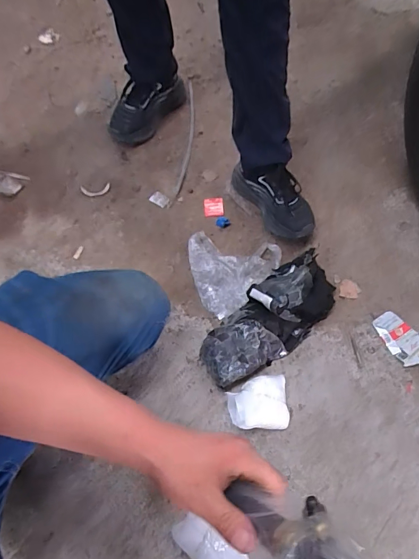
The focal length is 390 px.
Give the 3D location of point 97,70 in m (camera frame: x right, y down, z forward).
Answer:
(-0.295, -0.544, 1.228)

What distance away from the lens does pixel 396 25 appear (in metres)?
1.280

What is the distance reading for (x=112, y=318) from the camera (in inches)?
23.48

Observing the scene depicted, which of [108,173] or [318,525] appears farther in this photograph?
[108,173]

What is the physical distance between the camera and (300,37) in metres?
1.290

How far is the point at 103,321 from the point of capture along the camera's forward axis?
1.914 feet

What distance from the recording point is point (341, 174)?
105.7 centimetres

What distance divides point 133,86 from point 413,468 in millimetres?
1058

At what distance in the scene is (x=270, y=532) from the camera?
244mm

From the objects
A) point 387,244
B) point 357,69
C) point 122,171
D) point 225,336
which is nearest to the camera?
point 225,336

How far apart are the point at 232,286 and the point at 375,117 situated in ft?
2.157

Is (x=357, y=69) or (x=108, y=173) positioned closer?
(x=108, y=173)

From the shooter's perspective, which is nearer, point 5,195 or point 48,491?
point 48,491

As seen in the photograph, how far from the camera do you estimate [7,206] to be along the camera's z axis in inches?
38.91

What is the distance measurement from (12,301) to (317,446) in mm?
584

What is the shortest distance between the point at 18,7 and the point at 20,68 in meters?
0.142

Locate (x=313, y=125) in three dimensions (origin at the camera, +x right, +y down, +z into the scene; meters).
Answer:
(0.292, -0.396, 1.133)

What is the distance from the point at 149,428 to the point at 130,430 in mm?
16

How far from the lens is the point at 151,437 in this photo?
1.049ft

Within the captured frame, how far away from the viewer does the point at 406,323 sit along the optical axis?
827 millimetres

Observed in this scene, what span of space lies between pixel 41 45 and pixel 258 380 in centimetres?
103.1

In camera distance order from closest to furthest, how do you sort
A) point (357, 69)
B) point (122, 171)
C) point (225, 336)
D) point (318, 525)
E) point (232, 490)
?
point (318, 525) < point (232, 490) < point (225, 336) < point (122, 171) < point (357, 69)

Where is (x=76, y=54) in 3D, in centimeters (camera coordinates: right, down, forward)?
(-35.8, -59.3, 125.6)
